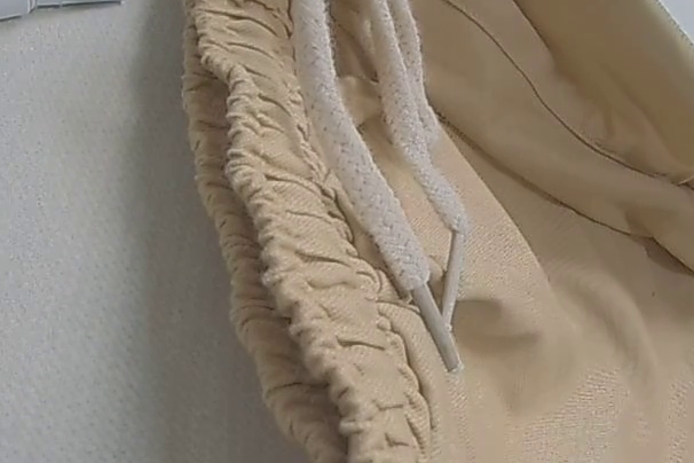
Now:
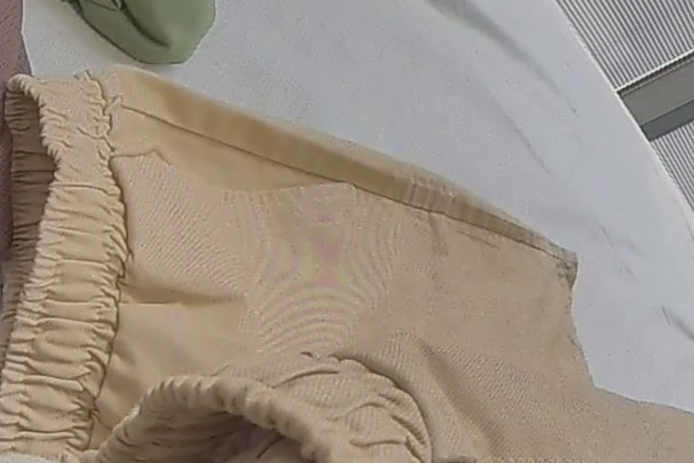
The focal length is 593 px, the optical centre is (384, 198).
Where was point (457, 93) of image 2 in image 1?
out of view
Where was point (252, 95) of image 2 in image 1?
out of view
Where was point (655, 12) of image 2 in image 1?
out of view
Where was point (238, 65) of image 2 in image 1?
out of view
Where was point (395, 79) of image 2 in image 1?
out of view
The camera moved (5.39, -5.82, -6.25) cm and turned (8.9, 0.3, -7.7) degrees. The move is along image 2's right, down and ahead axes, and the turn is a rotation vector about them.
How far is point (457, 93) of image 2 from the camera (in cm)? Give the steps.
Match in image 1: out of view, so can't triangulate
Estimated depth ≈ 51.5 cm
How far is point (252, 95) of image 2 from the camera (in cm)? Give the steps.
Match in image 1: out of view, so can't triangulate
Estimated depth ≈ 30.4 cm
